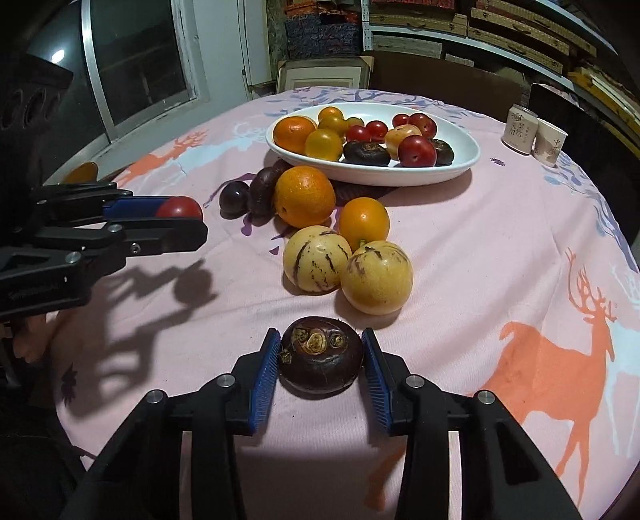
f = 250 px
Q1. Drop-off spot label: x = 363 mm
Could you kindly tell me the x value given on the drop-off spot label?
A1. 363 mm

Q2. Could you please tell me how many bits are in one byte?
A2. Eight bits

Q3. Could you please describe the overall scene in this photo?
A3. A round table covered with a patterned cloth holds an oval dish of assorted fruit and vegetables, with more laid out in front of it. Black gripper jaws with blue pads are on either side of a dark, round item in the foreground, and another gripper on the left holds something small and red. Shelves and a window can be seen in the background.

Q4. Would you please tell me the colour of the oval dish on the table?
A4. The oval dish is white.

Q5. Measure how far the spot at (387, 134) and the spot at (296, 452) are from each other.
A5. About 29.0 cm.

Q6. How much is the distance from the spot at (451, 167) to the point at (321, 363)?
A6. About 18.2 cm.

Q7. Give me the depth of the spot at (399, 299).
A7. About 11.8 cm.

Q8. Which of these is closer to the viewer: the point at (321, 363) or the spot at (299, 72)?
A8. The point at (321, 363).

